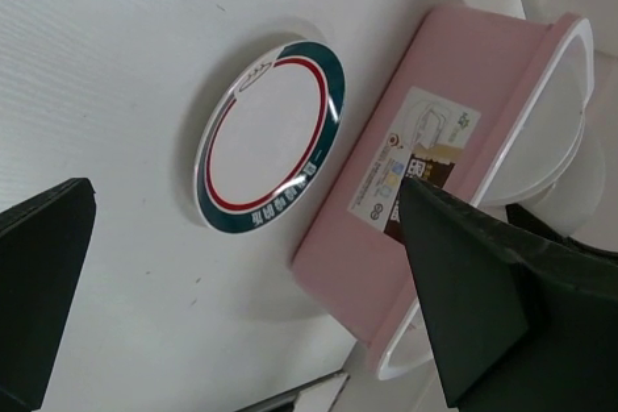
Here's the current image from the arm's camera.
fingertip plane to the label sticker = 24.5cm
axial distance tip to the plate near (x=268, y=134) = 19.4cm
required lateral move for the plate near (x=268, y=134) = right
